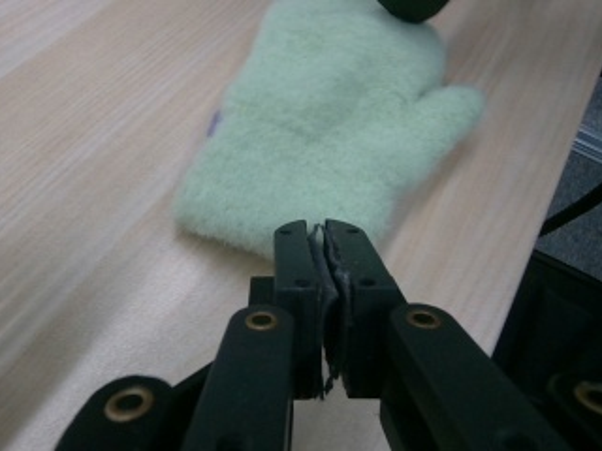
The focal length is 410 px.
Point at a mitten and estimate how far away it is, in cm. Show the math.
Position in the image: (337, 104)
Opposite edges: (228, 88), (418, 183)
Apparent span = sqrt((418 - 228)^2 + (183 - 88)^2) = 212 px
True span: about 6.8 cm
Depth = focal length * true span / apparent span = 410 * 6.8 / 212 = 13.2 cm
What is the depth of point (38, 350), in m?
0.11
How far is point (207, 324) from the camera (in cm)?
11.5
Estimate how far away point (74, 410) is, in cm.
10.2
